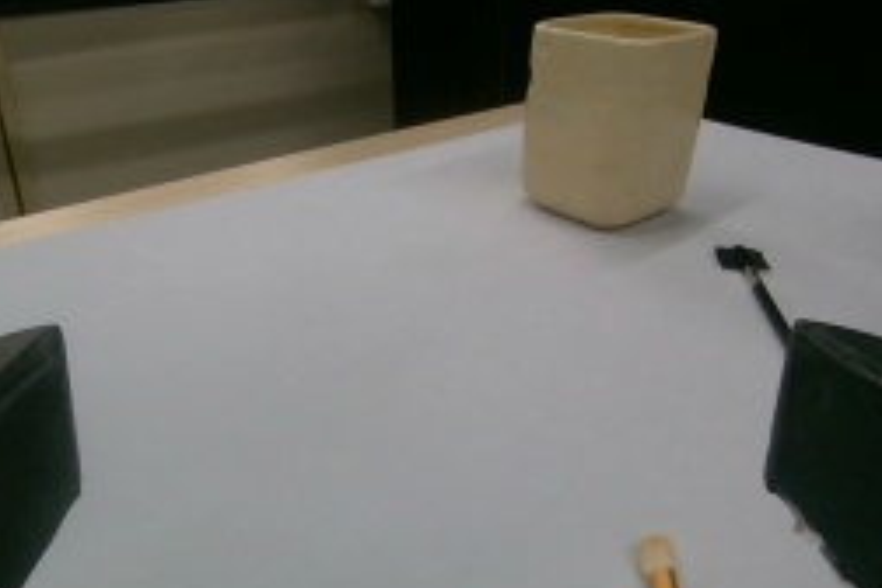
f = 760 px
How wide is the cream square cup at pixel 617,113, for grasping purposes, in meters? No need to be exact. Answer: 0.10 m
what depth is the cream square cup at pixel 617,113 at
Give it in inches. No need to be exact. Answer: 16 in
